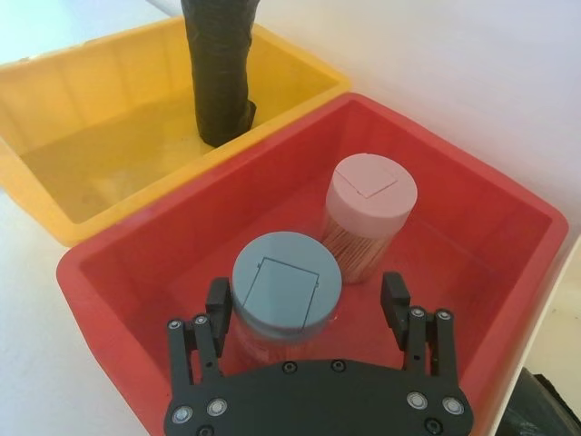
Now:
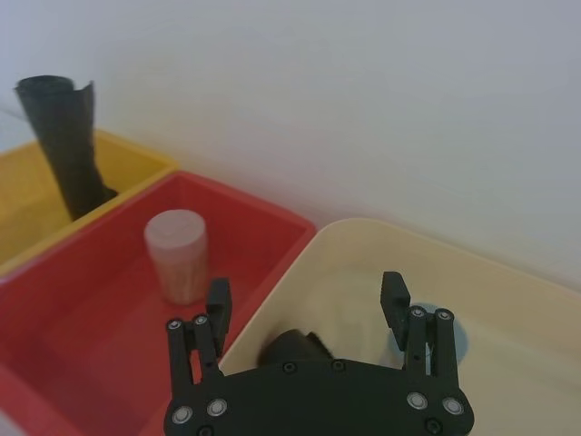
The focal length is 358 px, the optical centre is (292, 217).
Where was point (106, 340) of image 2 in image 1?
hidden
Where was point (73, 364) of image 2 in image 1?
hidden
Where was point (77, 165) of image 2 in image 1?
[226, 64]
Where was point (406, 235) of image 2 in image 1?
out of view
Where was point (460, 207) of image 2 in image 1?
out of view
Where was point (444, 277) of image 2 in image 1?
out of view
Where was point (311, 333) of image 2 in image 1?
[543, 376]
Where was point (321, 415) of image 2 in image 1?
on the gripper
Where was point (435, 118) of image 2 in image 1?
out of view
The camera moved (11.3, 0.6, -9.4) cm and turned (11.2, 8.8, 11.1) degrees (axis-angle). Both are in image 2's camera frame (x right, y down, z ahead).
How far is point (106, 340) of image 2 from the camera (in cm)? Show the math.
Match in image 1: hidden, so can't triangulate
Depth by eye ≈ 30.6 cm
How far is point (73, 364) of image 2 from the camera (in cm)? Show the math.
Match in image 1: hidden, so can't triangulate
Depth by eye ≈ 28.8 cm
